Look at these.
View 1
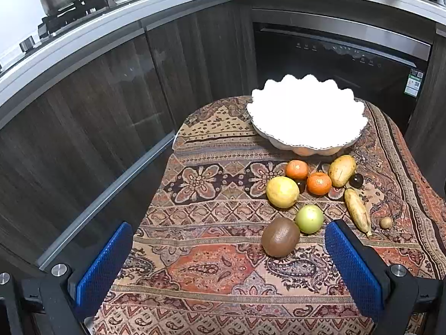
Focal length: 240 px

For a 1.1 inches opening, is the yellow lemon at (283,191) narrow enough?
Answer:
no
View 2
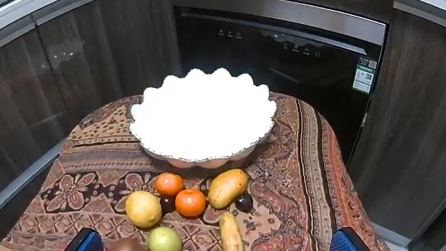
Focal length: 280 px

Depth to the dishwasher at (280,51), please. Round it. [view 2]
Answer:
26 inches
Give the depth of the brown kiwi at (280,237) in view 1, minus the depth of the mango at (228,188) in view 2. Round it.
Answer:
-4 inches
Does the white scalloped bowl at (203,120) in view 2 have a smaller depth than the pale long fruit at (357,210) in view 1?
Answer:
no
